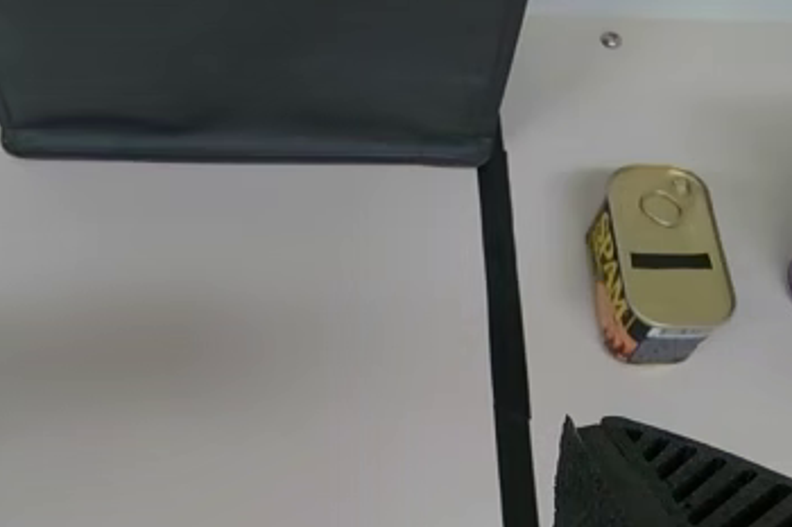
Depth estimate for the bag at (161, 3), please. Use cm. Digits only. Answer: 44.8
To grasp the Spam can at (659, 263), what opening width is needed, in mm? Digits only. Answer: 64
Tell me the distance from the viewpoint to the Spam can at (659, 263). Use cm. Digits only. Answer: 46.4
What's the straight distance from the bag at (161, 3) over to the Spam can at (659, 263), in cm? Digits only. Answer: 28.9
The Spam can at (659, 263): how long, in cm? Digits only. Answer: 11.0
